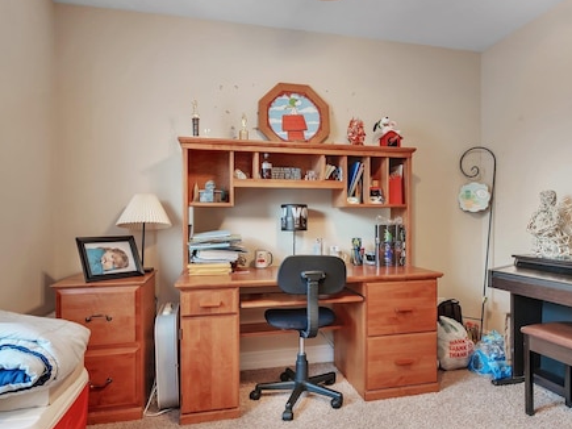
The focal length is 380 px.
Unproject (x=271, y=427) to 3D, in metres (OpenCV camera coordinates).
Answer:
(-0.07, 1.13, 2.00)

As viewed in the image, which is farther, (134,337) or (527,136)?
(527,136)

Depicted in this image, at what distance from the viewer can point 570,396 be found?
6.56 feet

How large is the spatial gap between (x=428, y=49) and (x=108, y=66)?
96.9 inches

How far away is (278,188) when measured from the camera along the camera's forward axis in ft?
9.34

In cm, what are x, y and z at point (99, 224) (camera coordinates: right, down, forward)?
(-125, 7, 270)

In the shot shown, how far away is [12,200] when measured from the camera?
214cm

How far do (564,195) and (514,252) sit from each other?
0.60 m

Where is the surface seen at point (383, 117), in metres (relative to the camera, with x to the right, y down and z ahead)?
(0.80, -0.78, 2.99)

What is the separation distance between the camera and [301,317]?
220 centimetres

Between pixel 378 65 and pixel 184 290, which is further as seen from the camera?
pixel 378 65

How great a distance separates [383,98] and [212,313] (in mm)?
2122

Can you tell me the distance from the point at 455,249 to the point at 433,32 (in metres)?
1.77

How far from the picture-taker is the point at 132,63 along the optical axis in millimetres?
2749

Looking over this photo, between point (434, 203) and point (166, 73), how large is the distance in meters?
2.31

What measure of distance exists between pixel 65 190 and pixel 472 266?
3161mm

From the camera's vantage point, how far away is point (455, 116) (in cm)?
312

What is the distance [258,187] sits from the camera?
2678 millimetres

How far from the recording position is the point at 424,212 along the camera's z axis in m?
3.06

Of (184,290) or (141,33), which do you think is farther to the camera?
(141,33)

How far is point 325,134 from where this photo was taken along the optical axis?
9.44ft
